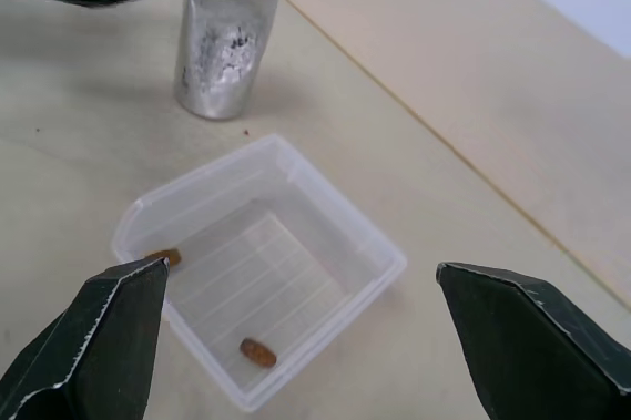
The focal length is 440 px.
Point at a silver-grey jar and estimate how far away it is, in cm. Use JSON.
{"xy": [230, 0], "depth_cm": 23.7}
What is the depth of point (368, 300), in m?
0.247
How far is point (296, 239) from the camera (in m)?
0.270
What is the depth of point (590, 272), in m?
0.325
